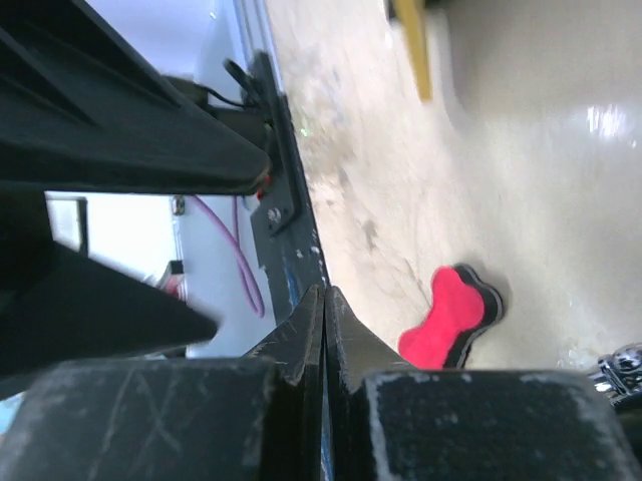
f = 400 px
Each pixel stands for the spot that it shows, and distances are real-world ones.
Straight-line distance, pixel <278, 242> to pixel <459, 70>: 10.0 in.
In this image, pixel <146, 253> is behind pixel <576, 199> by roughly 25.0 in.
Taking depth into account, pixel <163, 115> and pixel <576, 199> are 6.5 in apart.
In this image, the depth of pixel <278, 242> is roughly 16.4 in.
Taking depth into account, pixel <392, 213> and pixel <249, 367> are 9.7 in apart.
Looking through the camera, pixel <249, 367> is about 1.4 in away.
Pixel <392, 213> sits 10.7 in from the camera.
